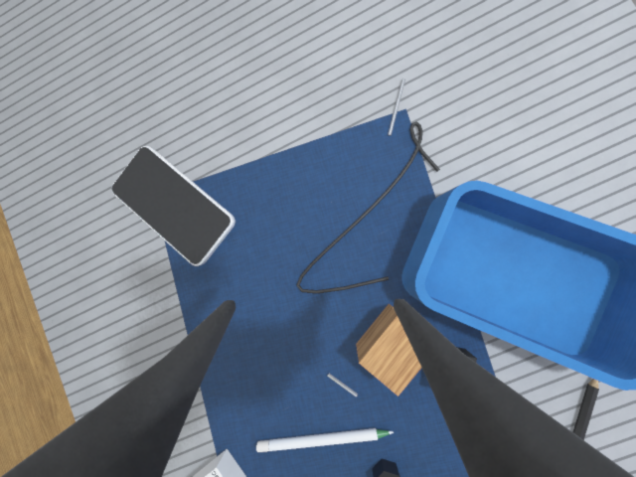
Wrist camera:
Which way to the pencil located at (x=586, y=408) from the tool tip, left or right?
right
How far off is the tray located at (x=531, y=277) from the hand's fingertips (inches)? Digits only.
9.0
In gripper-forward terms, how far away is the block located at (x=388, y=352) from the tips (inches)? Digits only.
1.3
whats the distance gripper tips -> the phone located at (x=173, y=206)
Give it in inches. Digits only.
8.6
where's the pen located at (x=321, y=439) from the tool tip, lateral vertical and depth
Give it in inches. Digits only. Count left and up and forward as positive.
-0.2, -7.4, +1.1
